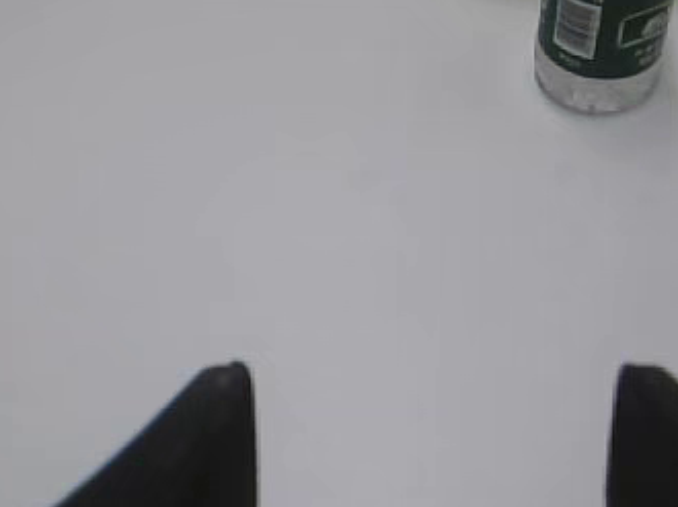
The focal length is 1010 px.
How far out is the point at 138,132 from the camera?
47.5cm

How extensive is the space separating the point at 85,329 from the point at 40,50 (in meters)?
0.173

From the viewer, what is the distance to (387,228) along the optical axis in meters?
0.432

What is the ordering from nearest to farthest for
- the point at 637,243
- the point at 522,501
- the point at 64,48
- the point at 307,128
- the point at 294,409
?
the point at 522,501
the point at 294,409
the point at 637,243
the point at 307,128
the point at 64,48

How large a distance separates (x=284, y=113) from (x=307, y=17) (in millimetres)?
69

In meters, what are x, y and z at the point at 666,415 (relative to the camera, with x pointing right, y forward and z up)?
(0.033, 0.102, -0.016)

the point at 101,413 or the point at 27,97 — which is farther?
the point at 27,97

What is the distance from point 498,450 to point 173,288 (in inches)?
5.77

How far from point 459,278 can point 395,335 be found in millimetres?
38

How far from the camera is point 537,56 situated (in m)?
0.464

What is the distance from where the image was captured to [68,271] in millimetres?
430

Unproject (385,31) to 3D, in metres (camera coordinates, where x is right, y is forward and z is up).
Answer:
(0.023, 0.506, 0.113)

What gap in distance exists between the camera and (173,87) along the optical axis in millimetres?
491

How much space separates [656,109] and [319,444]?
224 millimetres

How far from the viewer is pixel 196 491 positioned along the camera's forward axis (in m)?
0.096

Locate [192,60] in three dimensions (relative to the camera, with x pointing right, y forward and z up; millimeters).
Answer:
(-73, 502, 96)

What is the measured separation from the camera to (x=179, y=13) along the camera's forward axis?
524mm

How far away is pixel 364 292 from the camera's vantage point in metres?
0.413

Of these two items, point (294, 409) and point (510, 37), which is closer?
point (294, 409)

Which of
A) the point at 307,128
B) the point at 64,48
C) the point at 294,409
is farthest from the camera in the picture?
the point at 64,48

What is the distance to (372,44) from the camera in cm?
50.2

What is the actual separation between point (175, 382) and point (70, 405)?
0.127ft
